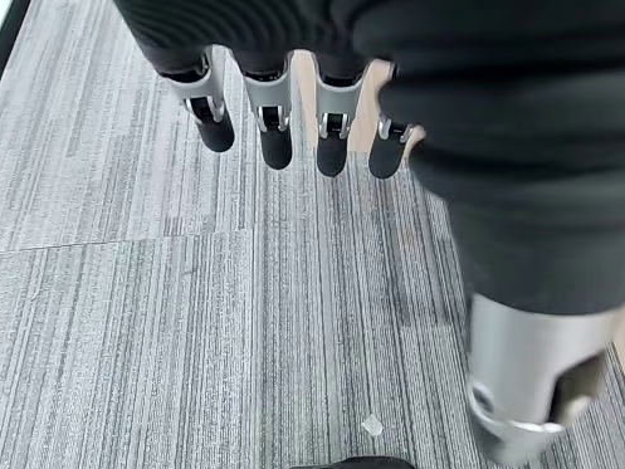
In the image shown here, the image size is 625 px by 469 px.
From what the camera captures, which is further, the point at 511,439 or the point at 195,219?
the point at 195,219

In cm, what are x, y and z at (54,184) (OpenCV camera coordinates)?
(-50.8, -9.8, 77.0)

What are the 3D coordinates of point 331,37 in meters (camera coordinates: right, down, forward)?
(0.003, -0.036, 0.075)

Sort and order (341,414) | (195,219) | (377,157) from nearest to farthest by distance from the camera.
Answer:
(377,157), (341,414), (195,219)

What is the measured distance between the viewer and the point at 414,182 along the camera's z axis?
0.665 meters

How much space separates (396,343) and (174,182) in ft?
1.598

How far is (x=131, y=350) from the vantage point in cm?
59.9

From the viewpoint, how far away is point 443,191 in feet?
0.213

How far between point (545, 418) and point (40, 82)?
3.755ft

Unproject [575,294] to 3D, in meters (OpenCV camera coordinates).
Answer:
(0.040, 0.009, 0.060)

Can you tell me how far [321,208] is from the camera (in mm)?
668

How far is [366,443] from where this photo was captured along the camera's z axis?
0.506m

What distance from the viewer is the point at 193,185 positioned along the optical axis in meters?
0.722

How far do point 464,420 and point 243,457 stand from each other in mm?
301

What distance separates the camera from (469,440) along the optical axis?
1.620 feet

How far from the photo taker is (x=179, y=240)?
675 millimetres

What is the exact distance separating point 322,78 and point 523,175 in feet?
0.310

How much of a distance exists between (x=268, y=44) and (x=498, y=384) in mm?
80

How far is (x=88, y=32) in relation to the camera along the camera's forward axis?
97.3 cm

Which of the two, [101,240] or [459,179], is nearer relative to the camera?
[459,179]

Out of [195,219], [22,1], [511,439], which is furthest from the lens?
[22,1]

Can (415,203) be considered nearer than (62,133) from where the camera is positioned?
Yes

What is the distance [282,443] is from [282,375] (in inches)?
3.53
